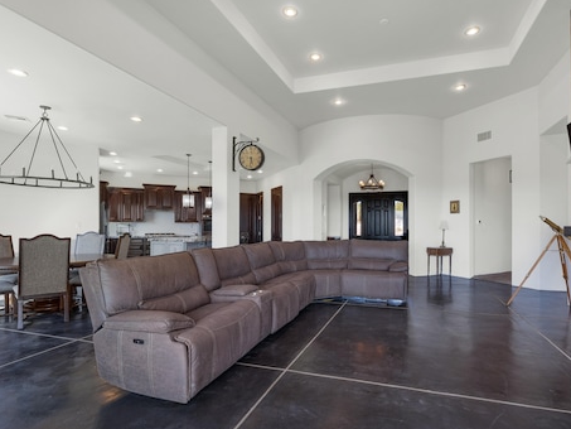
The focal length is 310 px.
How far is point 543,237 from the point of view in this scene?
4.97m

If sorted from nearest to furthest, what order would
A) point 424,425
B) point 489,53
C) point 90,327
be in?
1. point 424,425
2. point 90,327
3. point 489,53

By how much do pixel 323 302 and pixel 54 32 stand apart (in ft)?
13.7

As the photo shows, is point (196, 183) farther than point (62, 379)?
Yes

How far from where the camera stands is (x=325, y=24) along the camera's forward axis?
13.9 ft

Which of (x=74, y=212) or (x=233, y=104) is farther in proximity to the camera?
(x=74, y=212)

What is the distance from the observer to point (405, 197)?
953 centimetres

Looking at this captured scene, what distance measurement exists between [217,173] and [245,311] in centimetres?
290

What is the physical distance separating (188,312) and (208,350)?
27.2 inches

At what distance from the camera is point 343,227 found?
33.5ft

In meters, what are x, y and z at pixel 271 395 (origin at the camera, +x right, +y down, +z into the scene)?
(-0.08, 1.25, 2.16)

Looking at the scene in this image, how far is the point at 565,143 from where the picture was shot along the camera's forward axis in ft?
16.1

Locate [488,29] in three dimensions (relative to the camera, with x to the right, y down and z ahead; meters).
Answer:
(2.82, -2.54, 4.12)

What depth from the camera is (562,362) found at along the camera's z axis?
93.9 inches

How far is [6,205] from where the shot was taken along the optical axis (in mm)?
6002

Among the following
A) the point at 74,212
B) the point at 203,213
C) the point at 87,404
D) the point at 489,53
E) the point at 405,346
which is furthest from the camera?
the point at 203,213

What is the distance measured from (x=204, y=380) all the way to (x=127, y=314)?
27.3 inches

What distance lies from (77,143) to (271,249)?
15.0 ft

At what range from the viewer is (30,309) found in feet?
15.1

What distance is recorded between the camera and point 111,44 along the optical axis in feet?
10.9

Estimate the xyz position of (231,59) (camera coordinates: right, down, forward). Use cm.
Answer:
(-74, -223, 474)

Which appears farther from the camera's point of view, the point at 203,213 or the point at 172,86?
the point at 203,213

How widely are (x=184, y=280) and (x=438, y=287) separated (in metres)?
4.64
